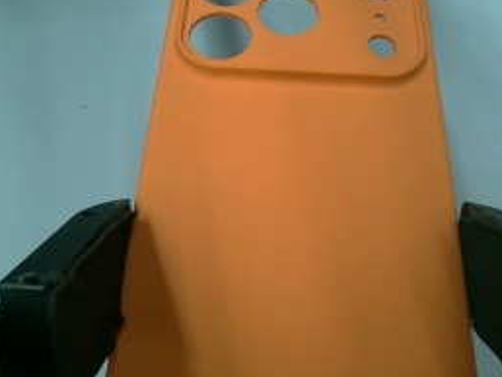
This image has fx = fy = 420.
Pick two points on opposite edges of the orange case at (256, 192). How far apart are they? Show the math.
Actual size ≈ 6.5 cm
Edges: (139, 192), (452, 192)
Size in pixels = 452 − 139 = 313 px
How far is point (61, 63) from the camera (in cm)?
21.5
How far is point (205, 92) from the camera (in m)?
0.096
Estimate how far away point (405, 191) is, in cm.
8.7
